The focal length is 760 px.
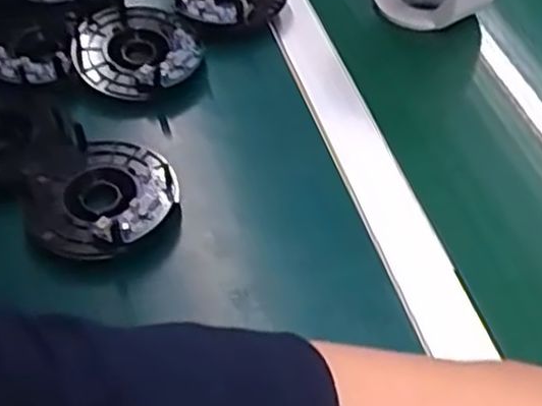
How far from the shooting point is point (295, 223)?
0.724 metres

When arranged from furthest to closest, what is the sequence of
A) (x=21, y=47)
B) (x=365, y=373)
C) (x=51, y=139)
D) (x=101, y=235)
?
(x=21, y=47) → (x=51, y=139) → (x=101, y=235) → (x=365, y=373)

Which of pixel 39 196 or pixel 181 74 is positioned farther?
pixel 181 74

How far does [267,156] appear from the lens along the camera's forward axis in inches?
26.89

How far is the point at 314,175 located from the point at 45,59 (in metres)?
0.254

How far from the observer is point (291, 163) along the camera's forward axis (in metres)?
0.692

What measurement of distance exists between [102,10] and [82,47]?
55mm

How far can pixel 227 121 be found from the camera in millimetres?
633

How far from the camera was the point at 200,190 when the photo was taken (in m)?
0.665

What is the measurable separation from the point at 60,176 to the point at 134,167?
0.052 meters

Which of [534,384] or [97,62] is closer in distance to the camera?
[534,384]

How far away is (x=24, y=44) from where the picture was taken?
631 mm

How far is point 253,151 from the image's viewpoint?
67.7 cm

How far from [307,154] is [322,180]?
0.031 metres

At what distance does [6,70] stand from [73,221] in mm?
171

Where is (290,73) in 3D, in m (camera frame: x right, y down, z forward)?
(0.017, -0.113, 0.670)

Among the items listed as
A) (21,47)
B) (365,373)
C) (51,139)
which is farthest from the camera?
(21,47)

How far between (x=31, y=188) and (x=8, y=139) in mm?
55

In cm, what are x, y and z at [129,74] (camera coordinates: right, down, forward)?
(-11.1, -10.0, 59.9)

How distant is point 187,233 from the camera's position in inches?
27.45

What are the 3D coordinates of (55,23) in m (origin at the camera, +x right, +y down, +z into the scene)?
(-0.180, -0.150, 0.639)

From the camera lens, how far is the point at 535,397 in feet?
0.775

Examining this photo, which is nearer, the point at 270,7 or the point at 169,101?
the point at 169,101
